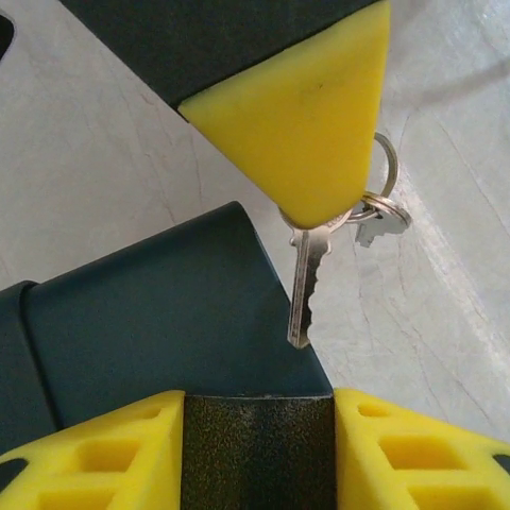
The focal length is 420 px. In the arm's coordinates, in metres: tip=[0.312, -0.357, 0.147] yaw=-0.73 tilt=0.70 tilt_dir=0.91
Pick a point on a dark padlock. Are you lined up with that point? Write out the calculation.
Dark padlock: at (255, 452)
Spot straight below the gripper: (258, 414)
Error right in the picture ≈ 0.000 m
Error up in the picture ≈ -0.007 m
Picture right, in the arm's axes = (cos(yaw), sin(yaw)) = (cos(-0.73), sin(-0.73)) = (0.745, -0.667)
Picture up, in the arm's axes = (-sin(yaw), cos(yaw)) = (0.667, 0.745)
Move = error right * picture right + error up * picture up = 0.000 * (0.745, -0.667) + (-0.007) * (0.667, 0.745) = (-0.005, -0.005) m
Goal = tip + move = (0.312, -0.357) + (-0.005, -0.005) = (0.307, -0.362) m
Distance to move = sqrt((-0.005)^2 + (-0.005)^2) = 0.007 m
Lined up (within 0.02 m)? 0.007 < 0.02, so yes
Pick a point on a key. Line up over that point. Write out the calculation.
Key: at (304, 287)
Spot straight below the gripper: (258, 414)
Error right in the picture ≈ 0.010 m
Error up in the picture ≈ 0.026 m
Picture right, in the arm's axes = (cos(yaw), sin(yaw)) = (cos(-0.73), sin(-0.73)) = (0.745, -0.667)
Picture up, in the arm's axes = (-sin(yaw), cos(yaw)) = (0.667, 0.745)
Move = error right * picture right + error up * picture up = 0.010 * (0.745, -0.667) + 0.026 * (0.667, 0.745) = (0.025, 0.013) m
Goal = tip + move = (0.312, -0.357) + (0.025, 0.013) = (0.337, -0.344) m
Distance to move = sqrt(0.025^2 + 0.013^2) = 0.028 m
Already lined up (within 0.02 m)? 0.028 >= 0.02, so no
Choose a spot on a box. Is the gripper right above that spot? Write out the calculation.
Box: at (155, 308)
Spot straight below the gripper: (258, 414)
Error right in the picture ≈ -0.026 m
Error up in the picture ≈ 0.024 m
Picture right, in the arm's axes = (cos(yaw), sin(yaw)) = (cos(-0.73), sin(-0.73)) = (0.745, -0.667)
Picture up, in the arm's axes = (-sin(yaw), cos(yaw)) = (0.667, 0.745)
Move = error right * picture right + error up * picture up = -0.026 * (0.745, -0.667) + 0.024 * (0.667, 0.745) = (-0.003, 0.035) m
Goal = tip + move = (0.312, -0.357) + (-0.003, 0.035) = (0.309, -0.322) m
Distance to move = sqrt((-0.003)^2 + 0.035^2) = 0.035 m
Lined up (within 0.02 m)? 0.035 >= 0.02, so no
